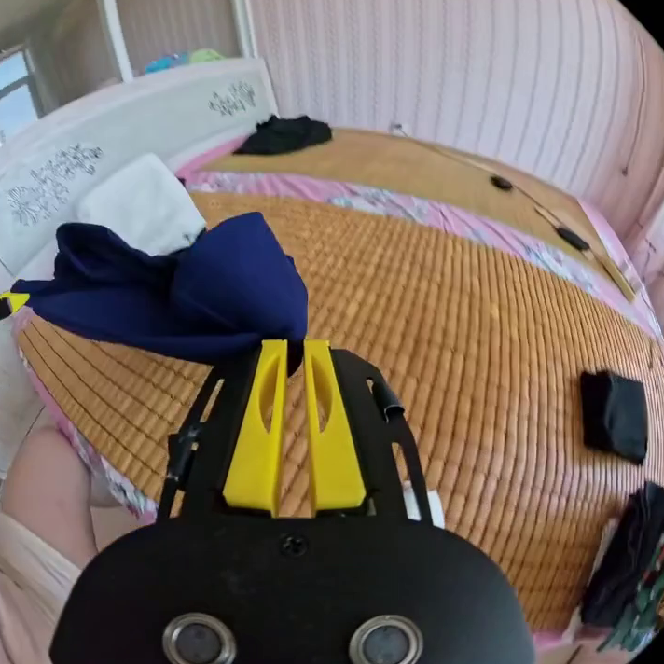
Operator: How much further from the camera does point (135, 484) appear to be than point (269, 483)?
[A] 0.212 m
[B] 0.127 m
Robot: [A]
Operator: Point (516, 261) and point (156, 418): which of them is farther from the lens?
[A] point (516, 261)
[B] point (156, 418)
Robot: [A]
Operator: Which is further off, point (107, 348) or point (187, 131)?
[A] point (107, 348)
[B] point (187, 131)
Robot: [B]
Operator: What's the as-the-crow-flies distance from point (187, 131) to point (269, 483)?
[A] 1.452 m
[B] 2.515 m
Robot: [A]
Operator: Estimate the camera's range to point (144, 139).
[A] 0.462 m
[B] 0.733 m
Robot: [B]
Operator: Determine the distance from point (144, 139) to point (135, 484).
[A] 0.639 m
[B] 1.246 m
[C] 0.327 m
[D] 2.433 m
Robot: [B]
